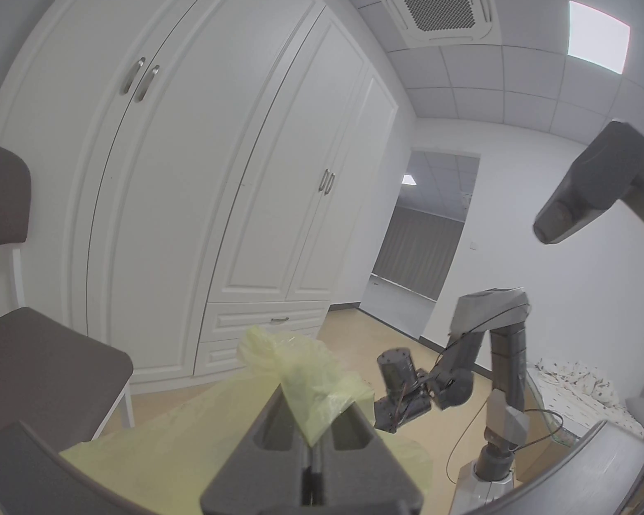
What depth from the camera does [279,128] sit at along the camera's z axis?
27.14 inches

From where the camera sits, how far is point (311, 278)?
1.116 meters

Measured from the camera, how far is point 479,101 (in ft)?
5.844

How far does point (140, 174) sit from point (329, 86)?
31.68 inches

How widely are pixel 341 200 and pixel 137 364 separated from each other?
114.9 centimetres

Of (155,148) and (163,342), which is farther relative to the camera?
(163,342)

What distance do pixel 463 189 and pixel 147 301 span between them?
5422 millimetres

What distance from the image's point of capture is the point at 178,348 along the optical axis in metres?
0.665

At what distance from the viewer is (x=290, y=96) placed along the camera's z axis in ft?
2.194

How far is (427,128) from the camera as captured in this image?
2578 millimetres

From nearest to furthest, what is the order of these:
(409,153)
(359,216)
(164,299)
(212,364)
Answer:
(164,299) < (212,364) < (359,216) < (409,153)

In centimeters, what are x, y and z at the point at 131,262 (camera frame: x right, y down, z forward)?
(-54.5, 1.5, 47.7)

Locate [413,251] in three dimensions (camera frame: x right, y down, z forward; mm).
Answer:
(2860, -196, 6404)

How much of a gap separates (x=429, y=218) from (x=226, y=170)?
6.689m

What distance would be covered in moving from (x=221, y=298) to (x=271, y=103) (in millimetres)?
730

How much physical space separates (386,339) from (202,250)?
2089 millimetres

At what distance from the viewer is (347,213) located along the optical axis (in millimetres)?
1164

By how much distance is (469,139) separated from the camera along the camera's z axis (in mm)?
2196

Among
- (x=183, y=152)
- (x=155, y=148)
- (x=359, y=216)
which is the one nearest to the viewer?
(x=155, y=148)

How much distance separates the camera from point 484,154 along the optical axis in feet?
6.823

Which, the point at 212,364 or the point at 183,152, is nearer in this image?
the point at 183,152

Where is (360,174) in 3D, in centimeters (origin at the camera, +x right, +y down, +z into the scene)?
(21.3, -45.8, 113.3)

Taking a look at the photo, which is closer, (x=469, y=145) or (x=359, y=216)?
(x=359, y=216)
